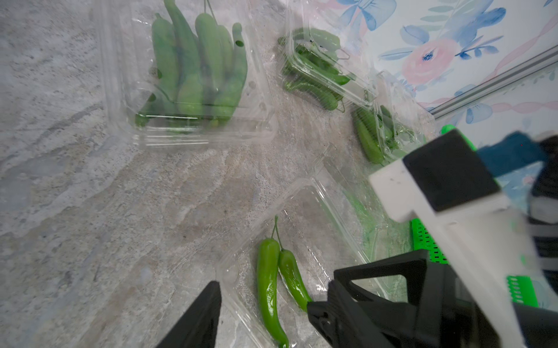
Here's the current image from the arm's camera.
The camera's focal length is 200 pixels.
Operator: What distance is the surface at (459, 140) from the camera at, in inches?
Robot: The surface at (459, 140) appears at a camera distance of 3.4 inches.
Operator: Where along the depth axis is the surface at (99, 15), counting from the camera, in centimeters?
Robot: The surface at (99, 15) lies at roughly 19.2 centimeters from the camera.
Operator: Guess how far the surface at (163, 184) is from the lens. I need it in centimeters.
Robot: The depth of the surface at (163, 184) is 18.0 centimeters.
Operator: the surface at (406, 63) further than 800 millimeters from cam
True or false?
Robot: False.
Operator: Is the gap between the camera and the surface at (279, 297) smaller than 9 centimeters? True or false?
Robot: False.
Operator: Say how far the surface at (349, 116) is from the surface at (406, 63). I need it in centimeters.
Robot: A string stretched from the surface at (349, 116) to the surface at (406, 63) would measure 31.7 centimeters.
